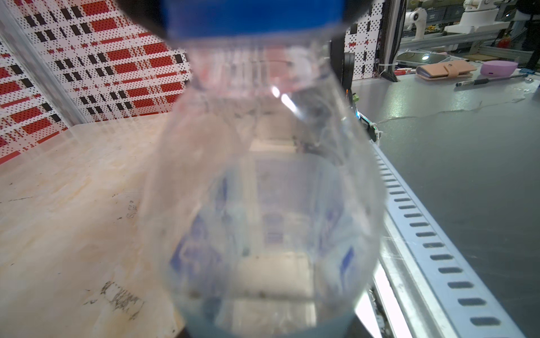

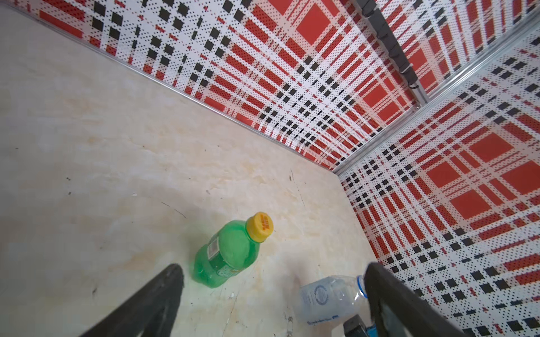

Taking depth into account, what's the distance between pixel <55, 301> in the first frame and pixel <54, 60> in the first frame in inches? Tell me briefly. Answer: ~28.4 inches
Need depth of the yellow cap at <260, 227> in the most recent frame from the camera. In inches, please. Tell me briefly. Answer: Maybe 8.6 inches.
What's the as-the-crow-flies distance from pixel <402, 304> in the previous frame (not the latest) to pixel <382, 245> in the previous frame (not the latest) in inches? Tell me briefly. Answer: It's about 1.8 inches.
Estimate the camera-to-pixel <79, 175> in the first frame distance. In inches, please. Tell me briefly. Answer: Pixel <79, 175> in the first frame sits about 15.0 inches away.
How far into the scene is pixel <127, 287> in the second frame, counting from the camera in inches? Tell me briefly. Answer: Maybe 9.4 inches.
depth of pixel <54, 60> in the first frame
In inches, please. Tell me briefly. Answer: Depth: 22.8 inches.
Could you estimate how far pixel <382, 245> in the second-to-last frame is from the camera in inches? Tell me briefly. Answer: It's 7.1 inches away.
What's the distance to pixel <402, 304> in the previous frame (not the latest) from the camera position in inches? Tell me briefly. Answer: Looks like 5.6 inches.
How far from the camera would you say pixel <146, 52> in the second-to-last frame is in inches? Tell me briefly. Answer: About 21.9 inches from the camera.
